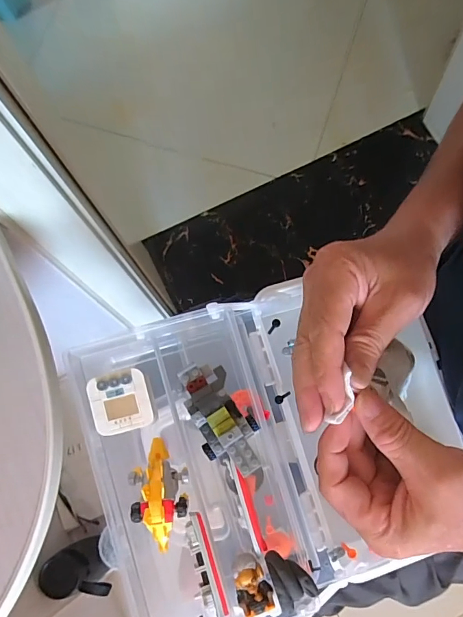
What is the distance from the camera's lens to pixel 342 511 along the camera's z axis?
0.232 metres

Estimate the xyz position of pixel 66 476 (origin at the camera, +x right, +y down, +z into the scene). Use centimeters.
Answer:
(-29.7, 31.2, 74.0)

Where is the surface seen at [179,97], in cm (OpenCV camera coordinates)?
(-15.0, -65.5, 146.1)

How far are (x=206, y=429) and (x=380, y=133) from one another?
0.962 m

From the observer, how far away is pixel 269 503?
315 millimetres

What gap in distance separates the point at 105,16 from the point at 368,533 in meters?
1.330

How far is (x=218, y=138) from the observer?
1566 mm

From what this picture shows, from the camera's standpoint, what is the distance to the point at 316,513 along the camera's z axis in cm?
32.7

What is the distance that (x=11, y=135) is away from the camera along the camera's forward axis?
379 millimetres

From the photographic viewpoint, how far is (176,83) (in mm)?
1424

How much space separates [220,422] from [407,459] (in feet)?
0.413

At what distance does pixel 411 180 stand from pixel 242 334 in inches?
32.50

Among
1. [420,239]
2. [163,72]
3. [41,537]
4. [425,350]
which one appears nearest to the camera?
[420,239]

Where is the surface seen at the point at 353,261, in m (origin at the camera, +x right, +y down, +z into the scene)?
(0.078, -0.028, 0.259)

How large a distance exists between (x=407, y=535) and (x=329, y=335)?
0.129m

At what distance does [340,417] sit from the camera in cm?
23.8

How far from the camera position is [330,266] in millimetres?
260

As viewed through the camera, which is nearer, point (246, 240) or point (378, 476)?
point (378, 476)

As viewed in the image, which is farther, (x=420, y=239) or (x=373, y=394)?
(x=420, y=239)

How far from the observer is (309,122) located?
1.646 meters

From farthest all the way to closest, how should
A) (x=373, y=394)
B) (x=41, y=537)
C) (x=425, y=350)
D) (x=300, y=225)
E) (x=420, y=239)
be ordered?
(x=300, y=225) → (x=425, y=350) → (x=41, y=537) → (x=420, y=239) → (x=373, y=394)

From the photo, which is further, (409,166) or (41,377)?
(409,166)

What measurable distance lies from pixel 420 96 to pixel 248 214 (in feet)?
2.166
